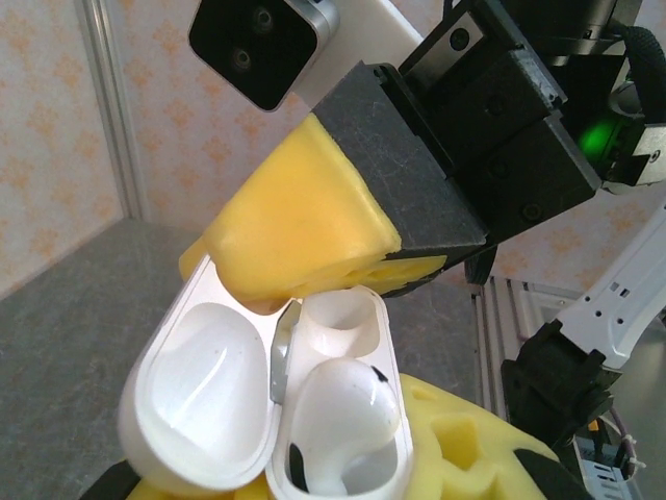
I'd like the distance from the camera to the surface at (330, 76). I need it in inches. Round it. Roughly 6 inches.
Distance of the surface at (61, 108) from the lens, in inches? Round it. Roughly 26 inches.
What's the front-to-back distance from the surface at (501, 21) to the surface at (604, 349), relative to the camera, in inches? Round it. Approximately 11 inches.
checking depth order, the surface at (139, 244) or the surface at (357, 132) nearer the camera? I'd say the surface at (357, 132).
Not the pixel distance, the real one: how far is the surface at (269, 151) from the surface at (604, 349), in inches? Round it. Looks like 23 inches.
